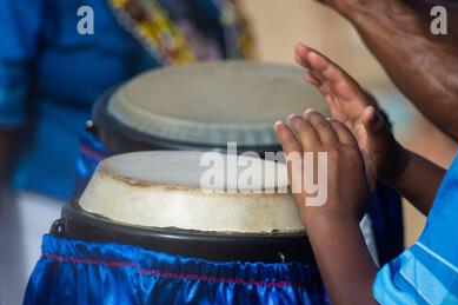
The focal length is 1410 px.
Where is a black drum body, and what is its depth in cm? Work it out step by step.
Pixel: (186, 239)
Opposite edges: (54, 225), (311, 253)
Span in the image = sqrt((311 - 54)^2 + (253 - 225)^2) = 259 px
Actual span: about 31.1 cm
Depth = focal length * actual span / span in the image = 1410 * 31.1 / 259 = 169.3 cm
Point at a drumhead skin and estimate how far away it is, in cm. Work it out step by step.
Pixel: (207, 106)
Opposite edges: (94, 113), (320, 97)
Span in the image = sqrt((320 - 94)^2 + (113 - 97)^2) = 227 px
Actual span: about 33.2 cm
Depth = focal length * actual span / span in the image = 1410 * 33.2 / 227 = 206.2 cm
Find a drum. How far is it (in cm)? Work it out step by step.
Pixel: (180, 264)
Opposite edges: (34, 271), (312, 259)
Span in the image = sqrt((312 - 34)^2 + (271 - 259)^2) = 278 px
Actual span: about 33.7 cm
Depth = focal length * actual span / span in the image = 1410 * 33.7 / 278 = 170.9 cm
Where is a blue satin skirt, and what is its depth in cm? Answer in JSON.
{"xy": [170, 304], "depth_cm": 169.1}
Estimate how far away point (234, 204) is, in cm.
170.9
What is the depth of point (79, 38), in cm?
253.6
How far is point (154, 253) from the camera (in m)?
1.687
